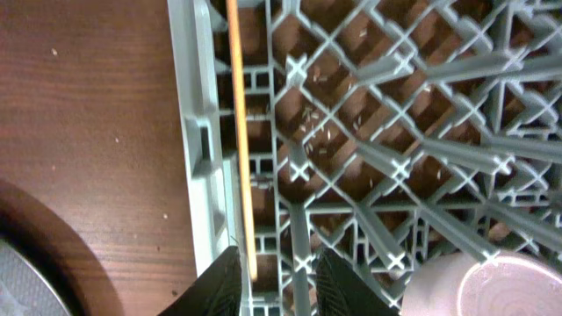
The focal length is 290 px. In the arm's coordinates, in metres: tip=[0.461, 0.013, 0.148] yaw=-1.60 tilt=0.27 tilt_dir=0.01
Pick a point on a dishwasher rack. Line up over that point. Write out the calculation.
Dishwasher rack: pixel (198, 132)
Going straight down, the gripper lands at: (281, 171)
Gap right in the image ~ -0.044 m
Gap up in the image ~ 0.039 m
Image right, in the arm's axes = (cos(yaw), sin(yaw)) = (cos(-1.60), sin(-1.60)) = (-0.029, -1.000)
Image up, in the arm's axes = (-sin(yaw), cos(yaw)) = (1.000, -0.029)
Move = gap right * image right + gap up * image up = -0.044 * (-0.029, -1.000) + 0.039 * (1.000, -0.029) = (0.040, 0.043) m
Target = tip + move = (0.461, 0.013) + (0.040, 0.043) = (0.501, 0.056) m
Distance to move = sqrt(0.040**2 + 0.043**2) = 0.059 m
Lined up before moving (within 0.02 m)? 0.059 >= 0.02, so no
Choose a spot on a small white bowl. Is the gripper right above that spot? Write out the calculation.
Small white bowl: pixel (500, 281)
Going straight down, the gripper lands at: (281, 171)
Gap right in the image ~ 0.143 m
Gap up in the image ~ -0.058 m
Image right, in the arm's axes = (cos(yaw), sin(yaw)) = (cos(-1.60), sin(-1.60)) = (-0.029, -1.000)
Image up, in the arm's axes = (-sin(yaw), cos(yaw)) = (1.000, -0.029)
Move = gap right * image right + gap up * image up = 0.143 * (-0.029, -1.000) + (-0.058) * (1.000, -0.029) = (-0.062, -0.141) m
Target = tip + move = (0.461, 0.013) + (-0.062, -0.141) = (0.399, -0.128) m
Distance to move = sqrt((-0.062)**2 + (-0.141)**2) = 0.154 m
Lined up (within 0.02 m)? 0.154 >= 0.02, so no
